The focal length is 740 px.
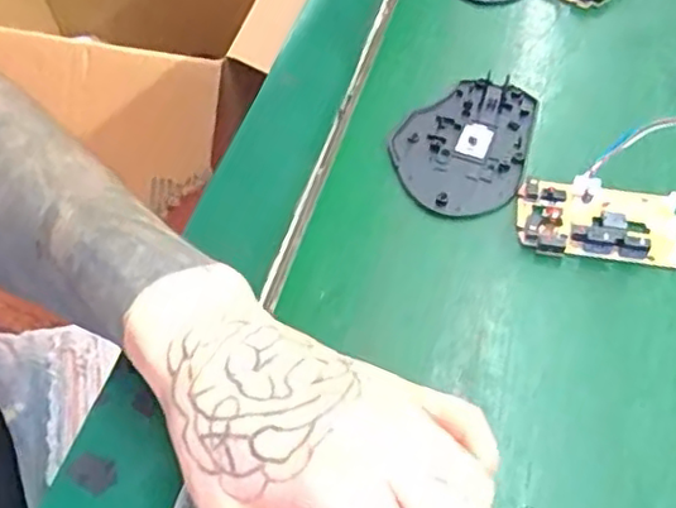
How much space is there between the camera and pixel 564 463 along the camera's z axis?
302 mm

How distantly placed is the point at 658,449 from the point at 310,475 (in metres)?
0.15

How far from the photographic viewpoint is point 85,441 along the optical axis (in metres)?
0.30

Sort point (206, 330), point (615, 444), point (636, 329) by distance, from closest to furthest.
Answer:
1. point (206, 330)
2. point (615, 444)
3. point (636, 329)

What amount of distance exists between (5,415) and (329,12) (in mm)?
326

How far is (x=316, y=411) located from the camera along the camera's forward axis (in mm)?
242

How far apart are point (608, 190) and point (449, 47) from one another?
0.498 feet

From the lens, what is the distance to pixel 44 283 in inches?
12.11

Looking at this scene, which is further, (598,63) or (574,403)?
(598,63)

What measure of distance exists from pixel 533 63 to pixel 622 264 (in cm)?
16.1

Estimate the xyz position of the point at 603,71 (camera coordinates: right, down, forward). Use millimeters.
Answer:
(167, -115, 462)

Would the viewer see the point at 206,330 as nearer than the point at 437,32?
Yes

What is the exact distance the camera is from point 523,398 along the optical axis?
32.0 cm

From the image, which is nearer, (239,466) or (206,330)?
(239,466)

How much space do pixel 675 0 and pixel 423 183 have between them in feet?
0.85

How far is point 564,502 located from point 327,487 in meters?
0.12

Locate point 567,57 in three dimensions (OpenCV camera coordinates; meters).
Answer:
(0.148, -0.127, 0.472)

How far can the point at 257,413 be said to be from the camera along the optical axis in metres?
0.24

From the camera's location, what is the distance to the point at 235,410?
0.25m

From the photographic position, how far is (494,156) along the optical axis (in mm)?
410

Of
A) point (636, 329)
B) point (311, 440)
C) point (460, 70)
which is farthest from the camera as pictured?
point (460, 70)

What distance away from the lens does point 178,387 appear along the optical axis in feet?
0.85

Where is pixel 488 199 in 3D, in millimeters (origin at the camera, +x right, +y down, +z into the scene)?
(79, -29, 392)
